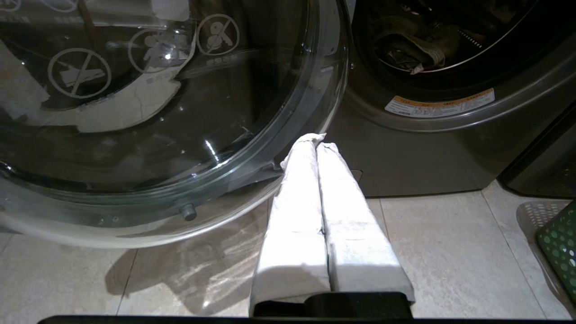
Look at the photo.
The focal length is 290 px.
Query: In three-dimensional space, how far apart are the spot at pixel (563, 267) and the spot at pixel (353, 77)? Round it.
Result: It comes to 73 centimeters.
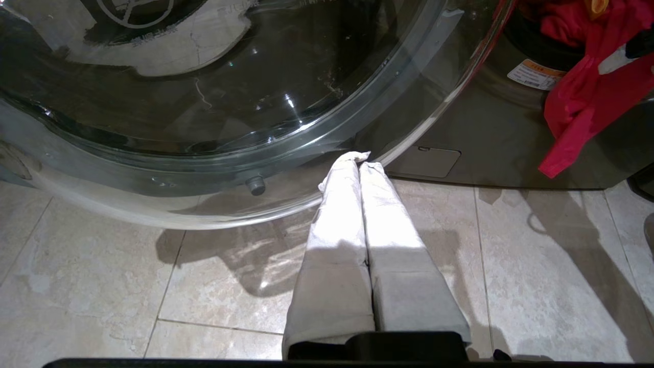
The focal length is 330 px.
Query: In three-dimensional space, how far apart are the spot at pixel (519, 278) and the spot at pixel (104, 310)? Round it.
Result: It comes to 90 centimeters.
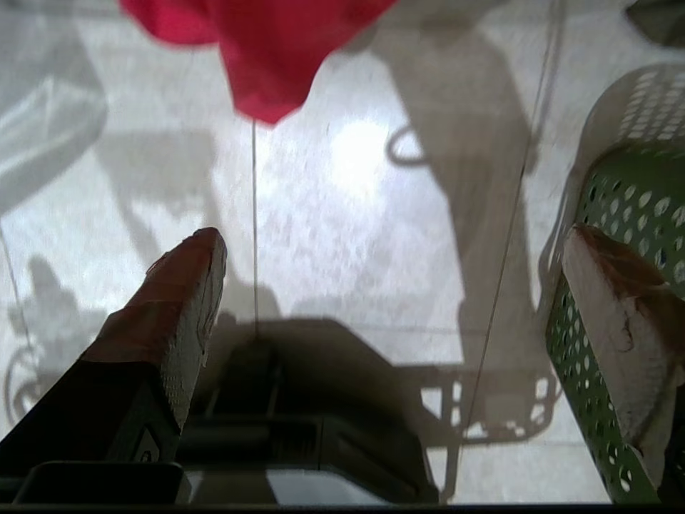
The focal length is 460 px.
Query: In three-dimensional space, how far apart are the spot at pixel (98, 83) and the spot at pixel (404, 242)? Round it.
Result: It comes to 42 centimeters.
